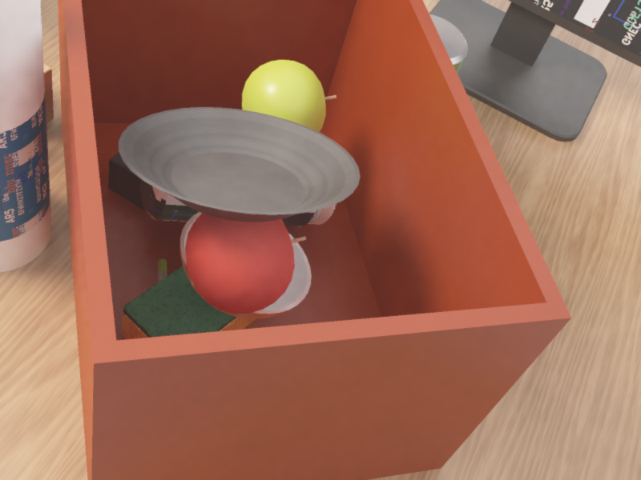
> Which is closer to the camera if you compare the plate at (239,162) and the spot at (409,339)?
spot at (409,339)
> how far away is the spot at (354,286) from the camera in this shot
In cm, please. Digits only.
71.5
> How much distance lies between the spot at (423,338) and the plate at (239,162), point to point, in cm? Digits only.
20.8
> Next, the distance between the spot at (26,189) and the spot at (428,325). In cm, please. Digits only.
32.3
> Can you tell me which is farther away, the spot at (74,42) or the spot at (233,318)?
spot at (233,318)
